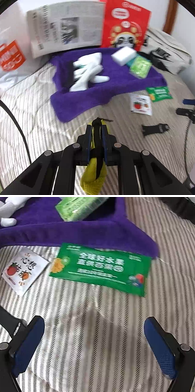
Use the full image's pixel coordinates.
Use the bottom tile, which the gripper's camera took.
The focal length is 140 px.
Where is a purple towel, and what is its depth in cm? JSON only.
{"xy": [46, 232], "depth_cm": 18.1}
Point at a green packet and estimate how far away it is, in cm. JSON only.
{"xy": [101, 268], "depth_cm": 17.3}
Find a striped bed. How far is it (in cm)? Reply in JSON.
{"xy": [194, 296], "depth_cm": 15.2}
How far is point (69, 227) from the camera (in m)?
0.172
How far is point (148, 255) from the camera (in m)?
0.176
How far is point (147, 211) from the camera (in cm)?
22.8
